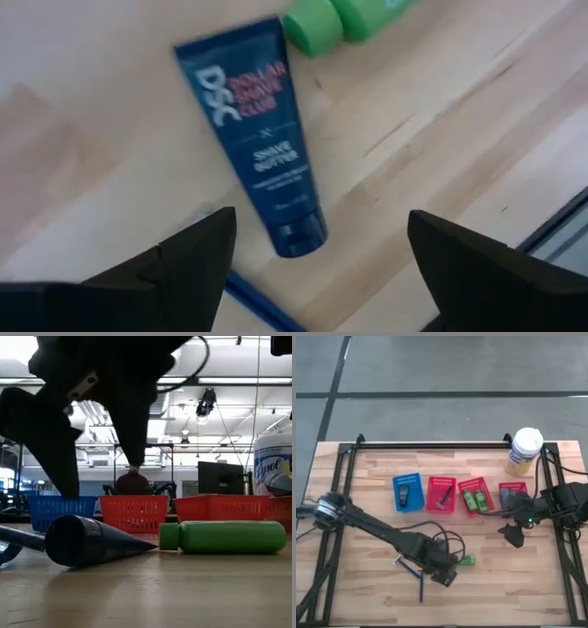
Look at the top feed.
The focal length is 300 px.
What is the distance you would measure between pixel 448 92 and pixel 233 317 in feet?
0.570

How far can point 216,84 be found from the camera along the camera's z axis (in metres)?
0.119

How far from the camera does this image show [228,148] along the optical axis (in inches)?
4.89

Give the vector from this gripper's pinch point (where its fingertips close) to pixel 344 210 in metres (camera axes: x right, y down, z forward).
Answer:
(0.017, 0.004, 0.058)

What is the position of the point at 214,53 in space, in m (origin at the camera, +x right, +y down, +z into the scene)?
(-0.032, -0.045, 0.117)

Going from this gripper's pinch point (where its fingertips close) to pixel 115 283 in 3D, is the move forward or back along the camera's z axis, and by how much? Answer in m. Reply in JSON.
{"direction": "back", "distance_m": 0.053}

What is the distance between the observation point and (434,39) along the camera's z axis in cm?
14.9

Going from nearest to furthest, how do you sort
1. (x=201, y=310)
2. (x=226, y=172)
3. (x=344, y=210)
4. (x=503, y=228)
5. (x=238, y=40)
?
(x=201, y=310), (x=238, y=40), (x=226, y=172), (x=344, y=210), (x=503, y=228)

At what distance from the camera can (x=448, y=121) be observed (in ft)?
0.552

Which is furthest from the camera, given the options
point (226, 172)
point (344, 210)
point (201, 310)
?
point (344, 210)

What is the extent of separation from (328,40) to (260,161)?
0.055 meters

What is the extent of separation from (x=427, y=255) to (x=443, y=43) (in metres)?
0.113

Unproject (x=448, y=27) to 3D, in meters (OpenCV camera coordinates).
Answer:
(0.076, -0.071, 0.149)

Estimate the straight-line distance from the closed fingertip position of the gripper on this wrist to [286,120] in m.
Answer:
0.045

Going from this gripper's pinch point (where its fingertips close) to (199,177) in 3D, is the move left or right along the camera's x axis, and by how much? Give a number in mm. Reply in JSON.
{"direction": "left", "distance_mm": 55}

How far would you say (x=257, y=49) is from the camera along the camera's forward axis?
0.389 ft

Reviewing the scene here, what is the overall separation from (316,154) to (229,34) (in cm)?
6.8

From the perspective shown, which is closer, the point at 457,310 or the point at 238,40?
the point at 457,310

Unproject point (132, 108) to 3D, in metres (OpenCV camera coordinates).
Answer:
(-0.067, -0.025, 0.120)

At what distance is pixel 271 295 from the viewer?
172 millimetres

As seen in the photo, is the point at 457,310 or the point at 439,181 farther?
the point at 439,181

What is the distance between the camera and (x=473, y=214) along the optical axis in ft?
0.654

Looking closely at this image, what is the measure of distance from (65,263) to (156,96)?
0.087 m

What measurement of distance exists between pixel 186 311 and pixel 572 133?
261 millimetres

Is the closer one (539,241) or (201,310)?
(201,310)

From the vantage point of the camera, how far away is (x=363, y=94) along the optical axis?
0.484ft

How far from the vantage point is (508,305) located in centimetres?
6.3
